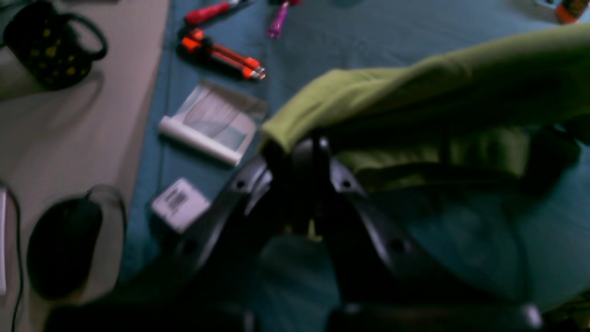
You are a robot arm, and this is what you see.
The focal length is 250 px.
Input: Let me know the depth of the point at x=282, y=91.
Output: 39 centimeters.
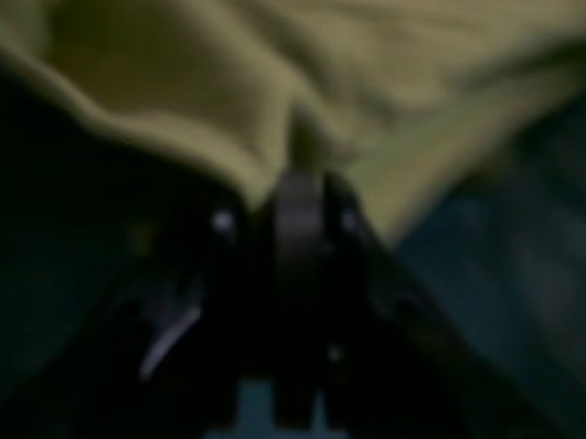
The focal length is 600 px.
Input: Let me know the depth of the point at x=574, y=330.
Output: 27 centimeters.
